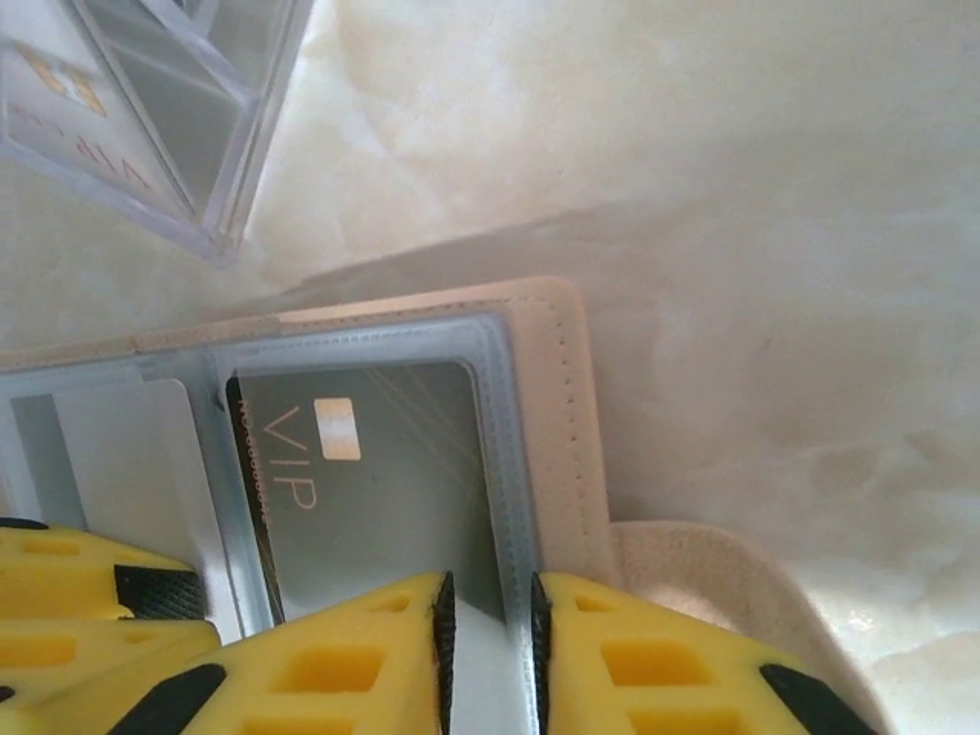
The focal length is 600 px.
Need the left-right offset of the dark VIP card wrt the fingertips. 23 millimeters left.
I want to know how far the dark VIP card is from the camera. 105 millimeters.
For the dark VIP card, give the up-or-down offset from the gripper's boresight in the wrist image. 13 millimeters up.
